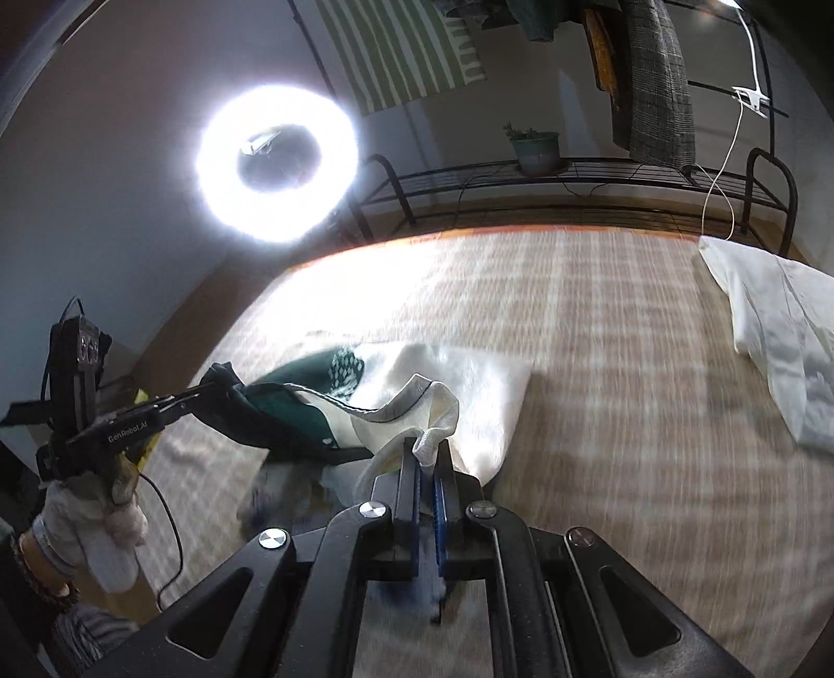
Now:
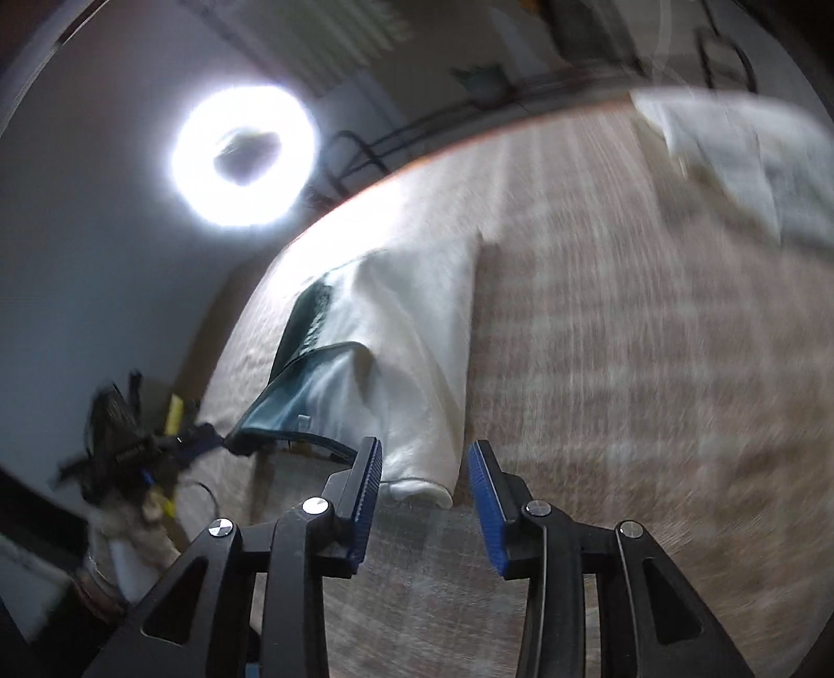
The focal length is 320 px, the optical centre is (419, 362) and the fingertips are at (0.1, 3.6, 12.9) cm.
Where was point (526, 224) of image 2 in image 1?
[580, 372]
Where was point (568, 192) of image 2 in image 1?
[626, 344]
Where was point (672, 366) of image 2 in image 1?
[677, 566]
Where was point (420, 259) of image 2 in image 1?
[469, 376]
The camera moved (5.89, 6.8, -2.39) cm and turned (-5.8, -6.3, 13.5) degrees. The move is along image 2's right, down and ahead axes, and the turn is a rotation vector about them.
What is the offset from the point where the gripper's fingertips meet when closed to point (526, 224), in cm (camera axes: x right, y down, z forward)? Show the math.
Match in image 1: (580, 372)
Lens distortion: noticeable, but triangulation still works here
Corrected for the turn = (580, 372) rotated by (5.8, 6.3, -13.5) degrees = (622, 294)
Shift in x = 622 − 526 = 96 px
Pixels from centre = 622 − 419 = 203 px
Depth = (focal length × move right − pixels from centre × move ahead) / shift = (320 × 5.89 − 203 × (-2.39)) / 96 = (1884.8 − (-485.17)) / 96 = 2369.97 / 96 = 24.7 cm
Right of the camera ≈ 9.2 cm
Down from the camera ≈ -11.9 cm
From the fingertips = (right, down, depth) − fingertips = (9.2, -11.9, 24.7) − (0.1, 3.6, 12.9) = (9.1, -15.5, 11.8) cm
Between the fingers? no
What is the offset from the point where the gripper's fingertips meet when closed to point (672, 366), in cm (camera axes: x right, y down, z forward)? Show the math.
Match in image 1: (677, 566)
Lens distortion: too large to triangulate
Estimated depth ≈ 12.8 cm
Right of the camera ≈ 13.2 cm
Down from the camera ≈ 0.2 cm
From the fingertips = (right, down, depth) − fingertips = (13.2, 0.2, 12.8) − (0.1, 3.6, 12.9) = (13.1, -3.4, -0.1) cm
Between the fingers? no
